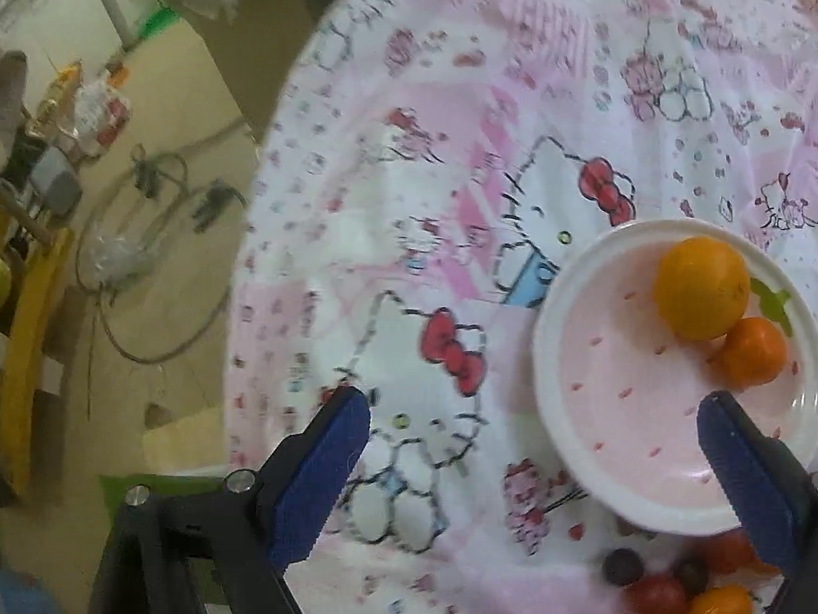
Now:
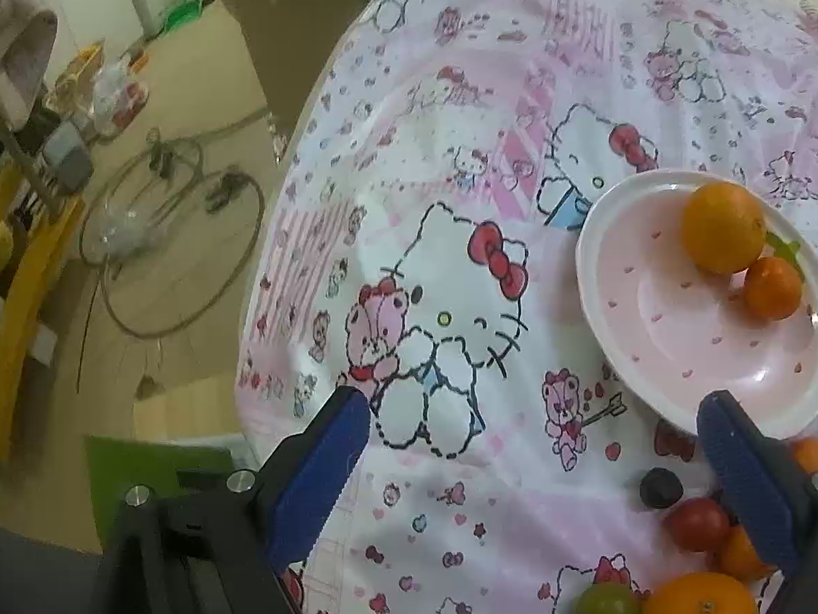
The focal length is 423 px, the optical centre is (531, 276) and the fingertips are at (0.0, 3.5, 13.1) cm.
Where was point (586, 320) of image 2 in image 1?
[543, 420]
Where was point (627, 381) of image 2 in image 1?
[583, 481]
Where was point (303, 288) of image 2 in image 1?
[271, 375]
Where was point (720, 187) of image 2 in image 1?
[700, 242]
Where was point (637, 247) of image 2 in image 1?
[607, 313]
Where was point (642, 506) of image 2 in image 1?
[604, 582]
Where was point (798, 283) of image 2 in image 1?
[783, 341]
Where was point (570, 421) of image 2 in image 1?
[532, 509]
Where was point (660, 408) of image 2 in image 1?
[618, 504]
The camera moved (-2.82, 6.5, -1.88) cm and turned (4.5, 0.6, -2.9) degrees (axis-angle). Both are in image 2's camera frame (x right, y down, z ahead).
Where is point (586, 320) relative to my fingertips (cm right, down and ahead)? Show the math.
In image 1: (543, 420)
Lens distortion: small
With the camera's turn undone = (543, 420) rotated by (-4.5, -0.6, 2.9) degrees = (530, 458)
Disparity in y = 458 - 320 = 138 px
Pixels from centre = 458 - 276 = 182 px
Depth = (focal length × move down - pixels from centre × move ahead) / disparity = (423 × 6.5 - 182 × (-1.88)) / 138 = (2749.5 - (-342.16)) / 138 = 3091.66 / 138 = 22.4 cm
Right of the camera = (x - centre x) × depth / focal length = (586 - 531) × 22.4 / 423 = 2.9 cm
Down from the camera = (y - centre y) × depth / focal length = (320 - 276) × 22.4 / 423 = 2.3 cm
Offset = (right, down, depth) - fingertips = (2.9, 2.3, 22.4) - (0.0, 3.5, 13.1) = (2.9, -1.2, 9.3) cm
Between the fingers? no
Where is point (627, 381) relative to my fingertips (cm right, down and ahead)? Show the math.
In image 1: (583, 481)
Lens distortion: too large to triangulate
Estimated depth ≈ 19.9 cm
Right of the camera ≈ 4.7 cm
Down from the camera ≈ 5.1 cm
Offset = (right, down, depth) - fingertips = (4.7, 5.1, 19.9) - (0.0, 3.5, 13.1) = (4.7, 1.6, 6.8) cm
Between the fingers? no
